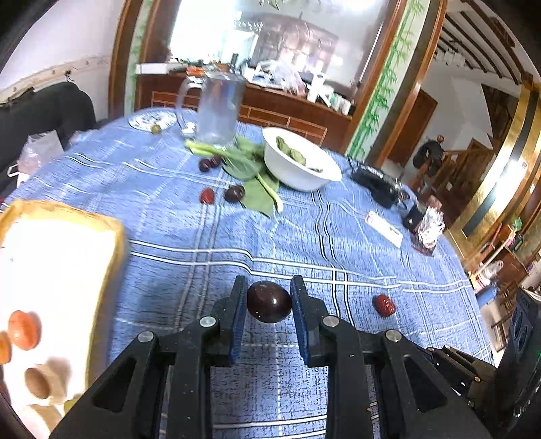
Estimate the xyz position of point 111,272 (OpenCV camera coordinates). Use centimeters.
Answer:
(-12.0, 3.4, 12.2)

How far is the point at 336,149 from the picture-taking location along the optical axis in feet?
3.345

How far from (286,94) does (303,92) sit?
0.280 feet

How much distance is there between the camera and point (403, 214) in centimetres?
41.8

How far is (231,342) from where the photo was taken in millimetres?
69

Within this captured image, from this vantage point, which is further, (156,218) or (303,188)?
(303,188)

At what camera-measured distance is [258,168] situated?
0.314 m

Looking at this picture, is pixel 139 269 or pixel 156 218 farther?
pixel 156 218

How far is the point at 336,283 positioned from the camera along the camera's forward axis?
0.217 meters

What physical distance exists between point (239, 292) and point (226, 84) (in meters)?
0.329

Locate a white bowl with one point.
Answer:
(301,162)

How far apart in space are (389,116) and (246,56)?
0.866 meters

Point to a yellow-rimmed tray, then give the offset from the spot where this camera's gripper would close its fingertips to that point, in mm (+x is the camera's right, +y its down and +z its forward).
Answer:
(115, 243), offset (-126, -22, 6)

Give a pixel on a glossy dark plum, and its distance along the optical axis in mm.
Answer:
(269, 301), 101 mm

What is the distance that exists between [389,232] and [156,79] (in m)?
1.216

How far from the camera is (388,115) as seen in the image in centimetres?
94.0

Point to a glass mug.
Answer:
[218,111]

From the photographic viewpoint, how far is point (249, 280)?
187 mm

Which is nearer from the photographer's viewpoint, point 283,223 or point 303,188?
point 283,223

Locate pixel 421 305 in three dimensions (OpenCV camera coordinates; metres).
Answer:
(0.221, 0.113, 0.226)

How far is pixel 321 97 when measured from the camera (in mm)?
860

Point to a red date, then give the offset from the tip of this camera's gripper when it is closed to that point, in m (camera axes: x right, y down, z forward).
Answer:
(207, 196), offset (-0.076, -0.073, 0.116)
